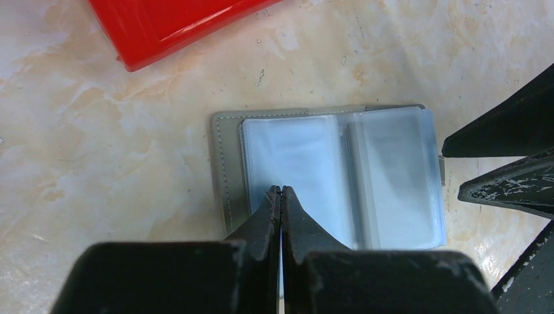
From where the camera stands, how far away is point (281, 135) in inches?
6.30

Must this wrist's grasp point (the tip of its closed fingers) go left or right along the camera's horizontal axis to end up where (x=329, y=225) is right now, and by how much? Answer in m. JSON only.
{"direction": "right", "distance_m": 0.029}

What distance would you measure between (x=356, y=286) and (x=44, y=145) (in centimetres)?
14.3

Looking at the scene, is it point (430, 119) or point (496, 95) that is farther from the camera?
point (496, 95)

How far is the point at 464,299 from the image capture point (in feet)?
0.102

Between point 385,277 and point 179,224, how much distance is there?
0.126 metres

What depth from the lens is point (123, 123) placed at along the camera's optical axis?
133 mm

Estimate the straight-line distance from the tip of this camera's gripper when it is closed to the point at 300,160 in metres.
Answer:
0.025

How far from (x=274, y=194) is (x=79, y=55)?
11.0 cm

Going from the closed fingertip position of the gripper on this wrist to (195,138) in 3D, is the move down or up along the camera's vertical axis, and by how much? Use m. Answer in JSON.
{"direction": "up", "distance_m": 0.029}

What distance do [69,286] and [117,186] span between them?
11.1 cm

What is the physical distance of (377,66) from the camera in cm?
19.9

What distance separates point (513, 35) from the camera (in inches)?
10.73

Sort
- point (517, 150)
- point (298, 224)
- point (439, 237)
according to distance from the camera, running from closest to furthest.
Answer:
point (298, 224) → point (517, 150) → point (439, 237)

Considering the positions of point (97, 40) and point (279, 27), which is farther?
point (279, 27)

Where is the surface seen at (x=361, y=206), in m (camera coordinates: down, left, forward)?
(0.031, -0.050, 0.177)

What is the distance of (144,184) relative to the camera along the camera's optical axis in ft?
0.442

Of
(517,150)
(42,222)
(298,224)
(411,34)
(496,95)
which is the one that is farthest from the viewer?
(496,95)

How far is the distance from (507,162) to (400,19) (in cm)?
16.0

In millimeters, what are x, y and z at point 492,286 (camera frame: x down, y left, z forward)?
(108, -176, 233)

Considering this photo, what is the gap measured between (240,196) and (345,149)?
71mm

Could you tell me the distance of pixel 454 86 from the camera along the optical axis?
231mm

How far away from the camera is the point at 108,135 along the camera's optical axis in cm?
13.0

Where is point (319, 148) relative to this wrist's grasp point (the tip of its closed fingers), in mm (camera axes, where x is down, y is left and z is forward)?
(-25, -23, 20)

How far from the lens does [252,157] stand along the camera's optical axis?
0.503 feet

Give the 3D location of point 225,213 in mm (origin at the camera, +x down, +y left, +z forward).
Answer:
(30, 30, 149)
